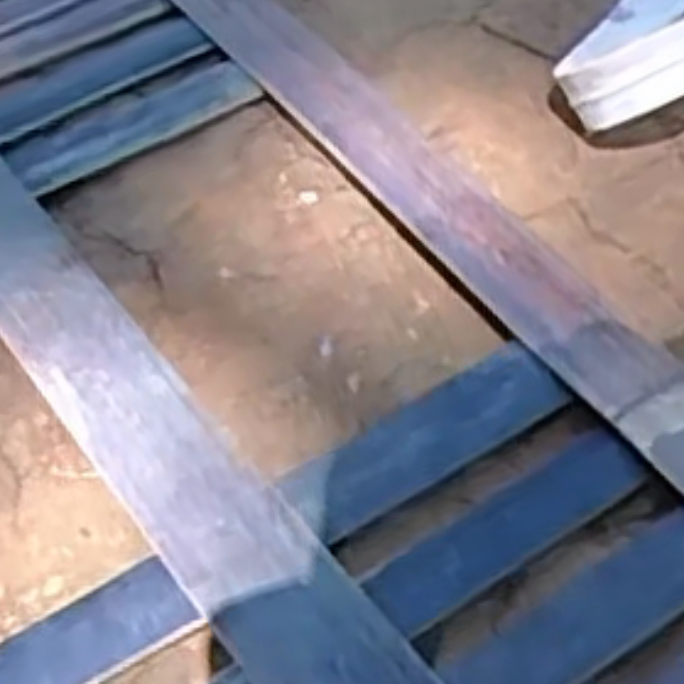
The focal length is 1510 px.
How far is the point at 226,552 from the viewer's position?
51.1 centimetres

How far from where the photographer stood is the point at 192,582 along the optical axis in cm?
50.8

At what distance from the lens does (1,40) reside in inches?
28.50

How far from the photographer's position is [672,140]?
678mm

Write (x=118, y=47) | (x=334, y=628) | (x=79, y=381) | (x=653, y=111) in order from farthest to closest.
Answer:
(x=118, y=47), (x=653, y=111), (x=79, y=381), (x=334, y=628)

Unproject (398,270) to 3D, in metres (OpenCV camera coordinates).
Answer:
(0.023, -0.030, 0.630)

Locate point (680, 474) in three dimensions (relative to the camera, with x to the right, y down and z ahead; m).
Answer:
(0.117, 0.045, 0.537)

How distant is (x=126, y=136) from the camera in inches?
26.29

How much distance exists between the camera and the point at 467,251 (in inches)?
23.99

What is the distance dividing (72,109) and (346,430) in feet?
0.706

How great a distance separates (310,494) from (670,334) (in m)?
0.169

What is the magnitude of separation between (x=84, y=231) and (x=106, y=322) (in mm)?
76

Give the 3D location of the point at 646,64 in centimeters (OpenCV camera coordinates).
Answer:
(12.9, -11.8, 63.9)

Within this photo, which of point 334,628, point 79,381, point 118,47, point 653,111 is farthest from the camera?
point 118,47

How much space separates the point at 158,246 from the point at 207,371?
6.7 cm

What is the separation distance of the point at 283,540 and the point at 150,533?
4.5cm

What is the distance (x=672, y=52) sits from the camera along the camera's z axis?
25.07 inches

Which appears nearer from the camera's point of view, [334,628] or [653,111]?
[334,628]

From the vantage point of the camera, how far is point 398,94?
69.4cm

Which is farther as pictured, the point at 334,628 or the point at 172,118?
the point at 172,118

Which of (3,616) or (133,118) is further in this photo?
(133,118)

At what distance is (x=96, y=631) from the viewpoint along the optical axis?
50.4cm

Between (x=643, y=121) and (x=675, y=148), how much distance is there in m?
0.024
